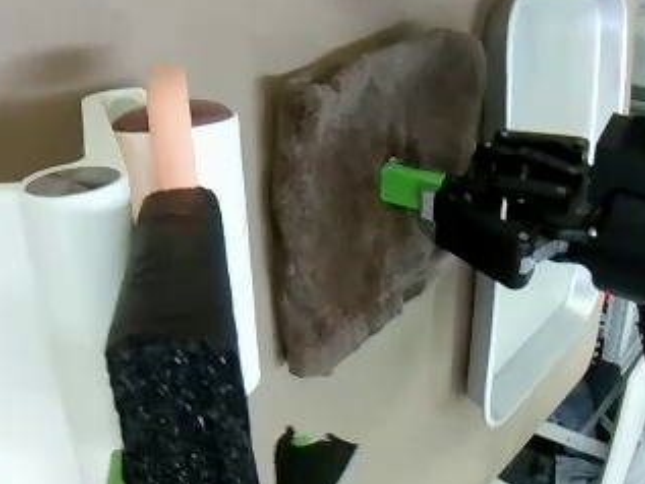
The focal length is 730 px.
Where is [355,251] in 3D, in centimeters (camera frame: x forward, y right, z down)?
(38.8, 1.8, 0.5)

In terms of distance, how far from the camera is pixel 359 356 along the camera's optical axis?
0.444 m

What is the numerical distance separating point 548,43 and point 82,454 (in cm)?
52.7

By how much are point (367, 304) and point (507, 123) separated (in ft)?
0.568

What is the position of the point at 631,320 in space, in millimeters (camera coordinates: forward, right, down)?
(1917, 862, 200)

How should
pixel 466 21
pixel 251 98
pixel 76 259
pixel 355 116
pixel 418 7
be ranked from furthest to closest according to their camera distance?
pixel 466 21, pixel 418 7, pixel 355 116, pixel 251 98, pixel 76 259

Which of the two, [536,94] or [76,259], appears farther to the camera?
[536,94]

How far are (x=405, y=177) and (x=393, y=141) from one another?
29 mm

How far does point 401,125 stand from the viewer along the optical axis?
0.395m

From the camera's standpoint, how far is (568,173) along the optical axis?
0.330 m

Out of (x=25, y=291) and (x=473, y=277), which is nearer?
(x=25, y=291)

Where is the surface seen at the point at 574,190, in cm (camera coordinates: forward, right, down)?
(32.4, 11.6, -2.5)

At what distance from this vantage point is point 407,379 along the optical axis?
50.7cm

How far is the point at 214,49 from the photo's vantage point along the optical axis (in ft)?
0.970

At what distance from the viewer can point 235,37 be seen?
0.304 metres

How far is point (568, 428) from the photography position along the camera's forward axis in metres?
2.128

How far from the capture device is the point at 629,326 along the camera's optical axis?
192.4cm

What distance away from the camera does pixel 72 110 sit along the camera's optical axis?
9.75 inches

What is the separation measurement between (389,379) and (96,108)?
0.303 metres

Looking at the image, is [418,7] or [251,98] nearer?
[251,98]

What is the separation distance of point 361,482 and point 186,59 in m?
0.327

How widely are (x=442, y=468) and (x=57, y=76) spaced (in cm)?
48.9

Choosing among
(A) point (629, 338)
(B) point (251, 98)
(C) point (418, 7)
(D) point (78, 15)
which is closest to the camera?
(D) point (78, 15)
